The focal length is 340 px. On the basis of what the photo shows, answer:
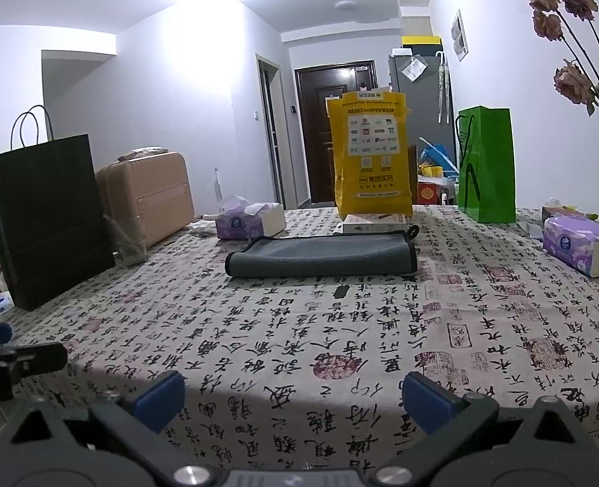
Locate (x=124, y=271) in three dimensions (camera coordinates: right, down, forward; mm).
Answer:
(-377, 50, 676)

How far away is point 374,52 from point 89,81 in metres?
3.73

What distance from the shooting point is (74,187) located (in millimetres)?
625

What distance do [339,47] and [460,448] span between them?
528.7 cm

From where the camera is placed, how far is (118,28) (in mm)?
2878

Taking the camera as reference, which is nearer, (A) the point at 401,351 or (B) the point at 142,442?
(B) the point at 142,442

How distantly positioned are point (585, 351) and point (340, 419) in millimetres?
257

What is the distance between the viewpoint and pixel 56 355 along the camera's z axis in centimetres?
17.3

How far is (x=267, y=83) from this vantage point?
162.74 inches

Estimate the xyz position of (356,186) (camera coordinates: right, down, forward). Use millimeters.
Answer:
(130, -135, 790)

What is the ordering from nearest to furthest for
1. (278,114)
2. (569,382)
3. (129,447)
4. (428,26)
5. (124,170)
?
(129,447) < (569,382) < (124,170) < (428,26) < (278,114)

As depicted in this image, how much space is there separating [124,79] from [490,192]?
3737mm

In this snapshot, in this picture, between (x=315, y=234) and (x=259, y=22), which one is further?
(x=259, y=22)

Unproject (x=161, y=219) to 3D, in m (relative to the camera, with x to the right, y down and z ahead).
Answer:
(-0.363, -0.070, 0.862)

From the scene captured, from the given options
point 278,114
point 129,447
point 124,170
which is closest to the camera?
point 129,447

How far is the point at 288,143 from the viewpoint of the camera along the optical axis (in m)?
4.55

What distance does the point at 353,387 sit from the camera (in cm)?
26.4

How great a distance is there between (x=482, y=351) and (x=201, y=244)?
25.85 inches

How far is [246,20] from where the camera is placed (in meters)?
3.28

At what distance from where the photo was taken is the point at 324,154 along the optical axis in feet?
16.31

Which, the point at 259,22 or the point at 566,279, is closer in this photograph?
the point at 566,279

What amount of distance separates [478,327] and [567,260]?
278 millimetres

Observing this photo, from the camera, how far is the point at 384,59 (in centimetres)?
431.2
